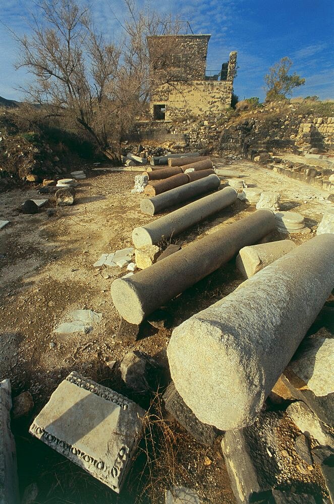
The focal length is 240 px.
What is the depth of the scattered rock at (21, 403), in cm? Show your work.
Endpoints: (23, 392), (23, 417)
True size ~ 26.8 cm
Size in pixels = 417 - 392 = 25 px
Distance from the camera = focal length * true size / size in pixels = 240 * 26.8 / 25 = 257.3 cm
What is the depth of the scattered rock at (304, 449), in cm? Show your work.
Endpoints: (302, 433), (308, 465)
True size ~ 26.7 cm
Size in pixels = sqrt((308 - 302)**2 + (465 - 433)**2) = 33 px
Distance from the camera = focal length * true size / size in pixels = 240 * 26.7 / 33 = 194.2 cm
